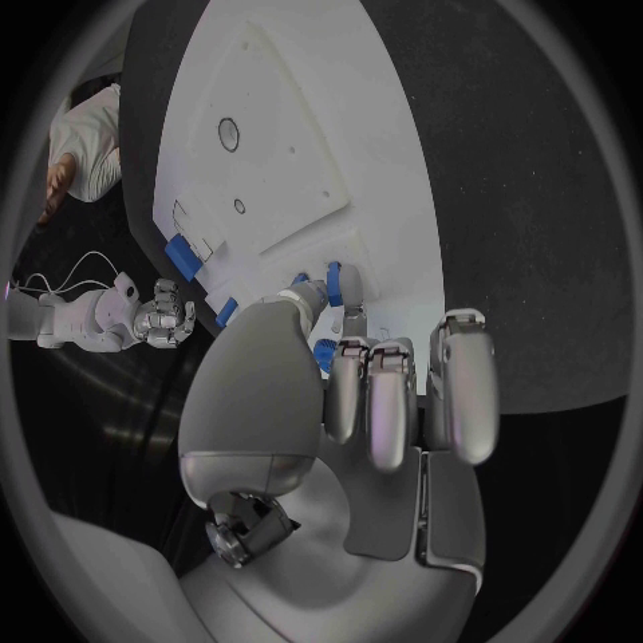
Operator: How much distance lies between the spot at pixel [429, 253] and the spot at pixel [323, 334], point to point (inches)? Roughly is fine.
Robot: 6 inches
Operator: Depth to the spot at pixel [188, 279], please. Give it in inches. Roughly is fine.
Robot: 9 inches
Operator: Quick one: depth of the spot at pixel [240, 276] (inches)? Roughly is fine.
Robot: 9 inches
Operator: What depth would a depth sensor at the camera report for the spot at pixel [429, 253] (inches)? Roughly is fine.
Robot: 4 inches
